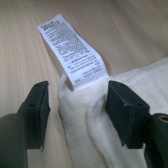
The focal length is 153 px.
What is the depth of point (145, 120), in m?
0.068
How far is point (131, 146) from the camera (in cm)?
7.1
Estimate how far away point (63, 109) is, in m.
0.118
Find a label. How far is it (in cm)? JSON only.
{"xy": [71, 49], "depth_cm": 14.1}
